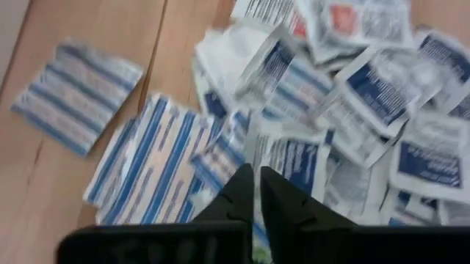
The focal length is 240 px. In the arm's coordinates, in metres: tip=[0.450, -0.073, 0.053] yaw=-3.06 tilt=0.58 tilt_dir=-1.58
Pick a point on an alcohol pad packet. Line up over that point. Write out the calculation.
Alcohol pad packet: at (366, 23)
Spot straight below the gripper: (251, 178)
Error right in the image ≈ 0.074 m
Error up in the image ≈ 0.098 m
Image right, in the arm's axes = (cos(yaw), sin(yaw)) = (cos(-3.06), sin(-3.06)) = (-0.997, -0.082)
Image up, in the arm's axes = (-sin(yaw), cos(yaw)) = (0.082, -0.997)
Move = error right * image right + error up * image up = 0.074 * (-0.997, -0.082) + 0.098 * (0.082, -0.997) = (-0.066, -0.104) m
Target = tip + move = (0.450, -0.073) + (-0.066, -0.104) = (0.384, -0.177) m
Length of the move = sqrt((-0.066)^2 + (-0.104)^2) = 0.123 m
Already lined up (within 0.02 m)? 0.123 >= 0.02, so no
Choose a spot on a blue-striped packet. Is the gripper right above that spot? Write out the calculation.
Blue-striped packet: at (175, 132)
Spot straight below the gripper: (251, 178)
Error right in the image ≈ -0.046 m
Error up in the image ≈ 0.027 m
Image right, in the arm's axes = (cos(yaw), sin(yaw)) = (cos(-3.06), sin(-3.06)) = (-0.997, -0.082)
Image up, in the arm's axes = (-sin(yaw), cos(yaw)) = (0.082, -0.997)
Move = error right * image right + error up * image up = -0.046 * (-0.997, -0.082) + 0.027 * (0.082, -0.997) = (0.048, -0.023) m
Target = tip + move = (0.450, -0.073) + (0.048, -0.023) = (0.498, -0.096) m
Length of the move = sqrt(0.048^2 + (-0.023)^2) = 0.053 m
Lined up (within 0.02 m)? 0.053 >= 0.02, so no
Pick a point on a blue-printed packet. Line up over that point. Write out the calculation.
Blue-printed packet: at (429, 168)
Spot straight below the gripper: (251, 178)
Error right in the image ≈ 0.102 m
Error up in the image ≈ 0.005 m
Image right, in the arm's axes = (cos(yaw), sin(yaw)) = (cos(-3.06), sin(-3.06)) = (-0.997, -0.082)
Image up, in the arm's axes = (-sin(yaw), cos(yaw)) = (0.082, -0.997)
Move = error right * image right + error up * image up = 0.102 * (-0.997, -0.082) + 0.005 * (0.082, -0.997) = (-0.101, -0.013) m
Target = tip + move = (0.450, -0.073) + (-0.101, -0.013) = (0.349, -0.086) m
Length of the move = sqrt((-0.101)^2 + (-0.013)^2) = 0.102 m
Already lined up (within 0.02 m)? 0.102 >= 0.02, so no
